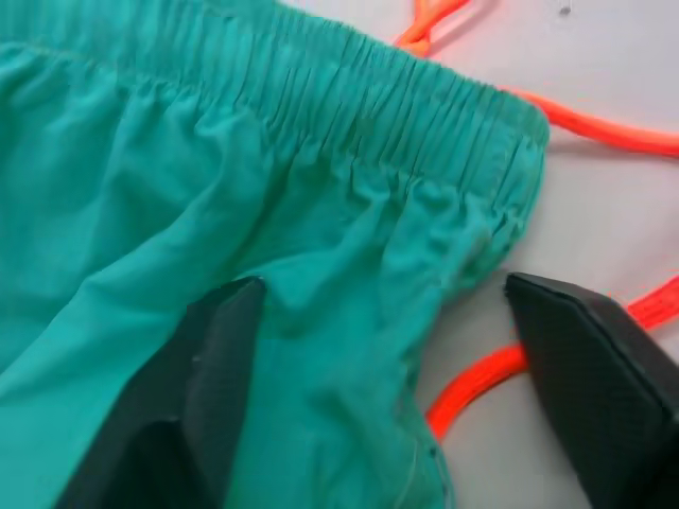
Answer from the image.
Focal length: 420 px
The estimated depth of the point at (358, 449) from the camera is 8 cm.
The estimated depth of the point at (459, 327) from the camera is 10 cm.
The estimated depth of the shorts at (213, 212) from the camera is 9 cm.
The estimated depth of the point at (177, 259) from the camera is 9 cm.
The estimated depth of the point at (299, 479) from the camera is 8 cm.
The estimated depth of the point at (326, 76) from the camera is 9 cm.
